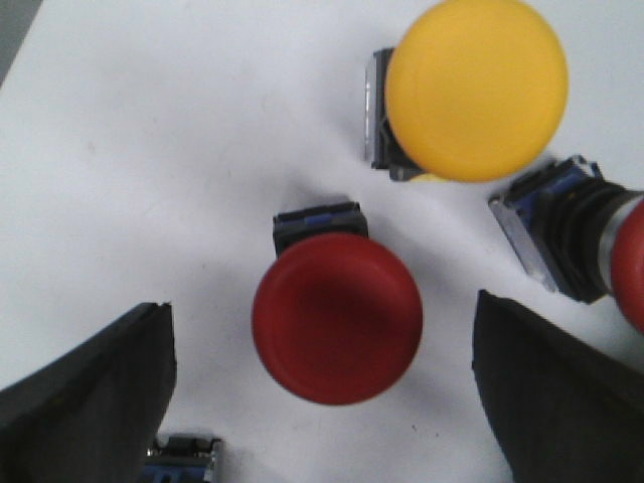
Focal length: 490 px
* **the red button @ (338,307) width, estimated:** 3.8cm
